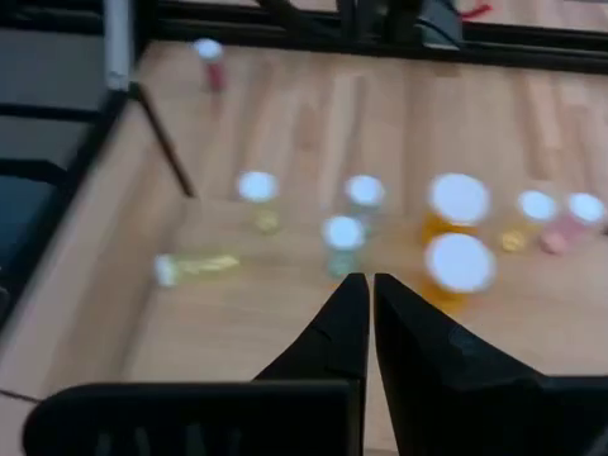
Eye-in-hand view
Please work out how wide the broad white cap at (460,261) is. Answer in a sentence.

The real-world width of the broad white cap at (460,261) is close to 4.8cm.

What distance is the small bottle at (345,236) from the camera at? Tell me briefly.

The scene depth at the small bottle at (345,236) is 30.4cm.

